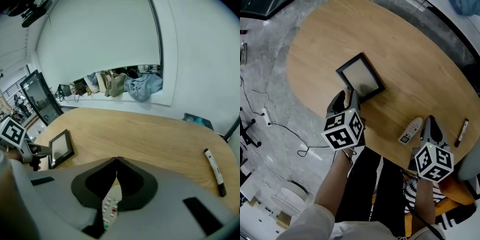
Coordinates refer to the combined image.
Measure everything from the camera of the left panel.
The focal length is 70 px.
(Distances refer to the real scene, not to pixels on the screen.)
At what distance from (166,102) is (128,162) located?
2.182ft

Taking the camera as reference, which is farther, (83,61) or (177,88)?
(83,61)

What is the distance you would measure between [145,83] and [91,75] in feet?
2.165

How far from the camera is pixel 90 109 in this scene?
0.412 meters

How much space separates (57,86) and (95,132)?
259.7 centimetres

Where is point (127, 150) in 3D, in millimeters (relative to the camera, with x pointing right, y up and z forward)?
(20, -82, 185)

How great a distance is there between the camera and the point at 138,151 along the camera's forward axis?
0.177m

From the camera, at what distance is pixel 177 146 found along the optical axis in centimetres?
16.0

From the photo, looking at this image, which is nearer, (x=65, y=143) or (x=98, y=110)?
(x=65, y=143)

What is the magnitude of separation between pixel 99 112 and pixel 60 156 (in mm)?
262

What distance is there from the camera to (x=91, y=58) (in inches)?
30.29

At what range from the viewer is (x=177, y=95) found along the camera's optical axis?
480mm

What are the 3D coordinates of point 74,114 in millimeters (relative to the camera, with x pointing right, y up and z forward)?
(-284, 35, 401)

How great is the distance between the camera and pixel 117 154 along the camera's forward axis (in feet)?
0.594

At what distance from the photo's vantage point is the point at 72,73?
1.095 meters

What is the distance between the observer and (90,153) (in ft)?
0.632

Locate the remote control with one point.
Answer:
(110,206)

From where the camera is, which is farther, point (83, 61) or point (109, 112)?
point (83, 61)
